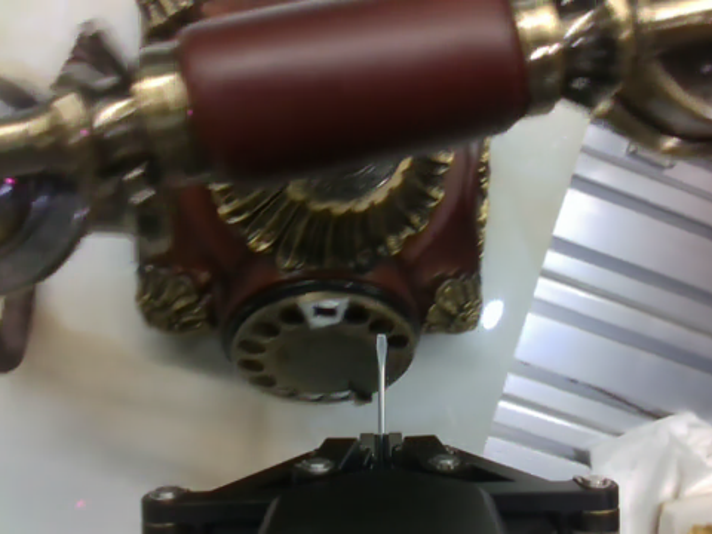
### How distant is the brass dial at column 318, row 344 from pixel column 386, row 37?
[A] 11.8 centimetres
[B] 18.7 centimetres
B

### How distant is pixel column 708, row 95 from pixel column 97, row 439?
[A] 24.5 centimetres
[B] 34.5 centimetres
B

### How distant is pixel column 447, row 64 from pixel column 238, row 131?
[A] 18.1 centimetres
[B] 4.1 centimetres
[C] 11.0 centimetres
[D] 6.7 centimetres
B

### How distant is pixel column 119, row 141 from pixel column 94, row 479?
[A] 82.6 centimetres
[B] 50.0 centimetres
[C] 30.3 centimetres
C

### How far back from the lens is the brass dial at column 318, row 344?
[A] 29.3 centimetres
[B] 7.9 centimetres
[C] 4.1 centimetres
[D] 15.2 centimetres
A

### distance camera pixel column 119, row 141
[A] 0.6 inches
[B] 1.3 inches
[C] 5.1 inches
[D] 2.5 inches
C

